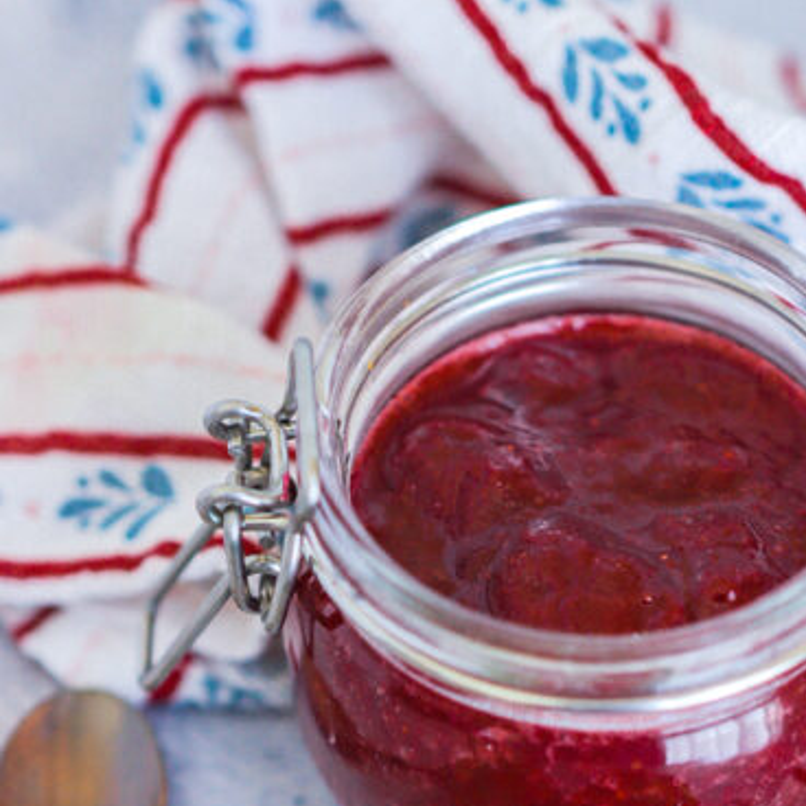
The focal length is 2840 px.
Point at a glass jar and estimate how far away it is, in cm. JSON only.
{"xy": [605, 712], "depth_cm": 37.4}
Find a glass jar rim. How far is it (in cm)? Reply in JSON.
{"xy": [631, 653], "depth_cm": 36.7}
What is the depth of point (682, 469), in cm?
40.8
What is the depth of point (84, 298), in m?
0.489
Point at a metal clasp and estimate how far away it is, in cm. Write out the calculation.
Position in the image: (248, 517)
Edges: (152, 688), (309, 347)
Apparent size = sqrt((309 - 152)**2 + (688 - 347)**2) = 375 px
Actual size ~ 5.2 cm
Depth = focal length * actual size / apparent size = 2840 * 5.2 / 375 = 39.4 cm
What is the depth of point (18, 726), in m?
0.456
